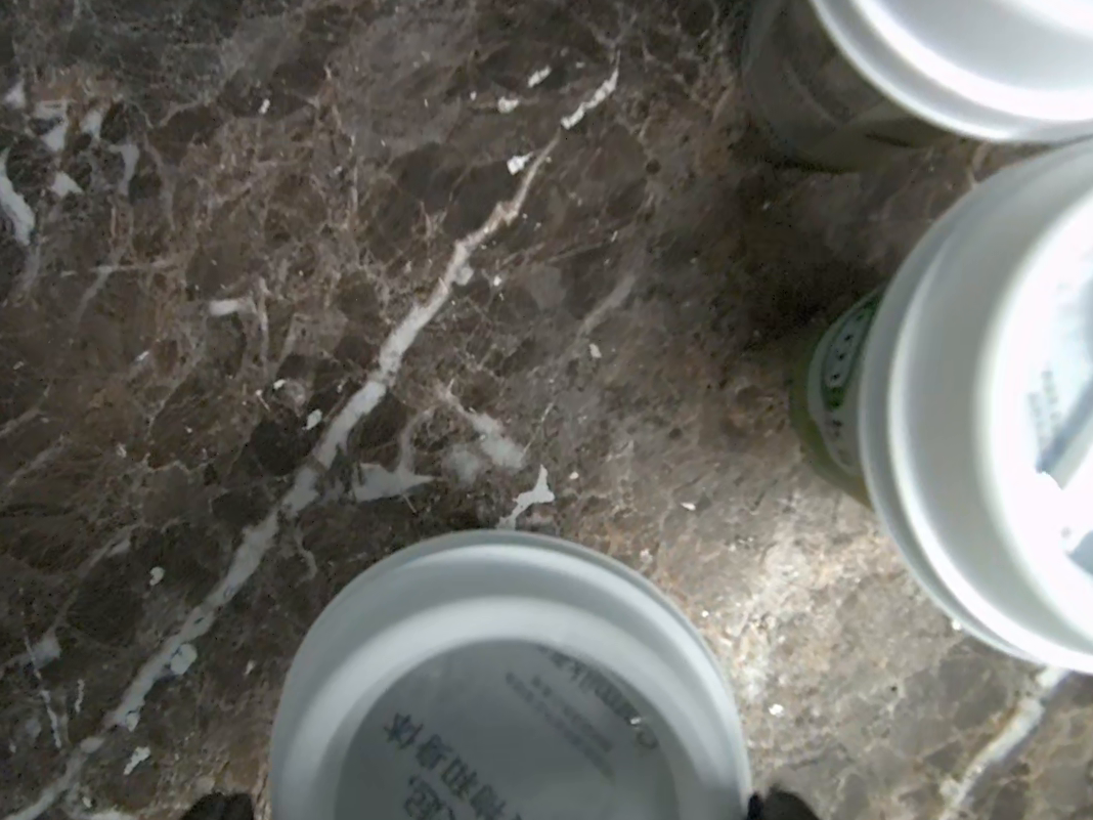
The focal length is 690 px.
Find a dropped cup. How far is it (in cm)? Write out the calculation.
Location: (514, 768)
Opposite edges: (270, 796), (746, 796)
Apparent span = 746 - 270 = 476 px
Physical span ≈ 6.4 cm
Distance = focal length * physical span / apparent span = 690 * 6.4 / 476 = 9.3 cm
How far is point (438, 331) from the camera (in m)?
0.167
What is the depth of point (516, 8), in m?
0.162
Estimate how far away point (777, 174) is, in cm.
16.2
